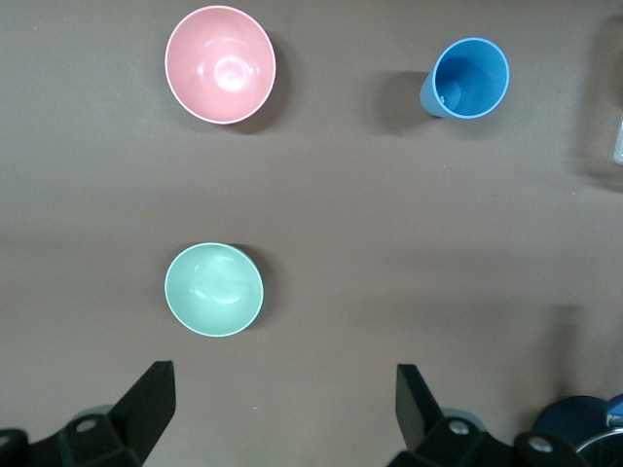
### How far ahead of your fingertips is the green bowl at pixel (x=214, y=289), counting only the way the gripper faces?
A) 0.15 metres
B) 0.24 metres
C) 0.39 metres
C)

### Is the green bowl to the gripper's left or to its right?
A) right
B) left
B)

